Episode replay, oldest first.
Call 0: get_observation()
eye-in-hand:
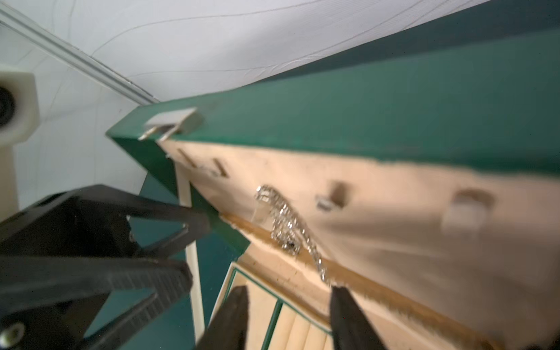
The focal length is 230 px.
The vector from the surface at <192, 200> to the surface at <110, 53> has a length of 50.1 cm.
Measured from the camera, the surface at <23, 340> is 9.4 cm away.
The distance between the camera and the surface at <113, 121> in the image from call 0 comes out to 58.8 cm.
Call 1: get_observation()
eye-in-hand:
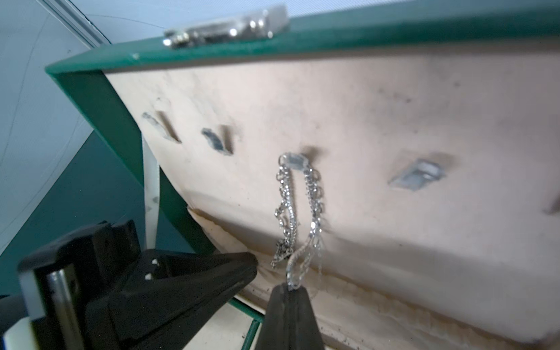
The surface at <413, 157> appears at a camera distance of 7.2 cm.
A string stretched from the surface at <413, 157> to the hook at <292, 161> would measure 4.4 cm.
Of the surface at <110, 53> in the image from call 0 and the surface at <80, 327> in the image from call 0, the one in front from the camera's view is the surface at <80, 327> in the image from call 0.
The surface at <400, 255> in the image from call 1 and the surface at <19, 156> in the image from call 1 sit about 65.8 cm from each other.
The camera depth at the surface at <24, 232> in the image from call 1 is 40.7 cm.
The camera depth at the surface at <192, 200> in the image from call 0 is 19.5 cm.
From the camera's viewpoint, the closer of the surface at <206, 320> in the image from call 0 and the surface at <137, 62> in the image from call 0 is the surface at <206, 320> in the image from call 0.
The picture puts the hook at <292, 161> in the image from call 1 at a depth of 9.6 cm.
